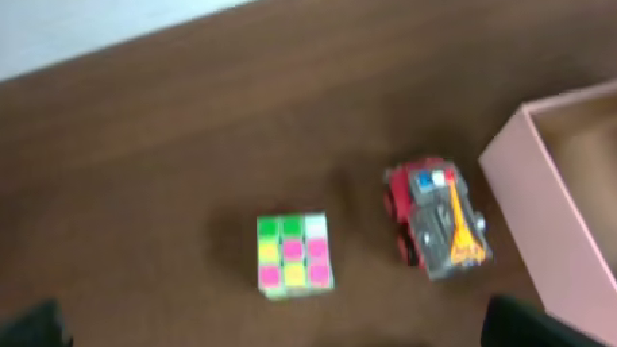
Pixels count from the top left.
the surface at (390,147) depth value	437 millimeters.
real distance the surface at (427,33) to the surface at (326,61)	116 millimeters.
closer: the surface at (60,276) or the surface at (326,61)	The surface at (60,276).
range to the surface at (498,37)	479 millimeters.
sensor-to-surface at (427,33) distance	485 millimeters.
